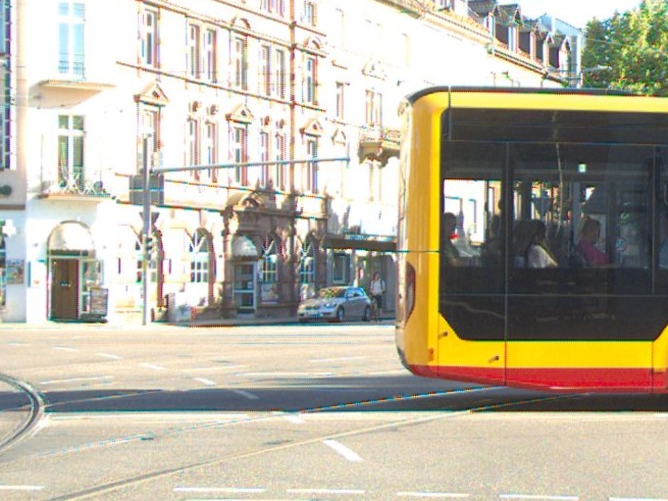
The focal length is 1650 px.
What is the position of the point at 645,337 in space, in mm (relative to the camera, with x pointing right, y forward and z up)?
(3201, 16798, -852)

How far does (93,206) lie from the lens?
6035 centimetres

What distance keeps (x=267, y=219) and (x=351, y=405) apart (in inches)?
2185

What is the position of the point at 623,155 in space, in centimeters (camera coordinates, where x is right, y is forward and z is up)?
(300, 1694, 94)

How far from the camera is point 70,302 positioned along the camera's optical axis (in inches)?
2459

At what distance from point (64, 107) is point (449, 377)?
1762 inches

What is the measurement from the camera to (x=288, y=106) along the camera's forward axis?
74.1 metres

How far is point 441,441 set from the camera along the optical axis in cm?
1383

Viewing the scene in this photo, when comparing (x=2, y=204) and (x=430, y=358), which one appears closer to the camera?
(x=430, y=358)

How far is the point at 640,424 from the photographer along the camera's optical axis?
15308 mm

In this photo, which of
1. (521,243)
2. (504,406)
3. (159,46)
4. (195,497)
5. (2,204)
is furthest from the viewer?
(159,46)

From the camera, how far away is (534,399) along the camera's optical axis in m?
18.0

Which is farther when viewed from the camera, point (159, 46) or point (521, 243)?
point (159, 46)

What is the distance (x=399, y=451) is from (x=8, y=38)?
160 ft

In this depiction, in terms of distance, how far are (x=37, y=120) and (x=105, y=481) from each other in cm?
4921

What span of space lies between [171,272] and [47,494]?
177 feet

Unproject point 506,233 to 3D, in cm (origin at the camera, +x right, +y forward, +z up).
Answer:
(178, 1705, 18)

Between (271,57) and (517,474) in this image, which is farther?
(271,57)

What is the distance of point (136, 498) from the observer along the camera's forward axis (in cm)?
1057

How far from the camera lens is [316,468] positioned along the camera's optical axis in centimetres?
1206

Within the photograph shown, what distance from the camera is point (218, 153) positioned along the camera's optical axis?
6851cm

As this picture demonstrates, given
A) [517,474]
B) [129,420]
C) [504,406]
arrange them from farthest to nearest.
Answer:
[504,406], [129,420], [517,474]

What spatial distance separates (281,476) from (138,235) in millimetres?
51221
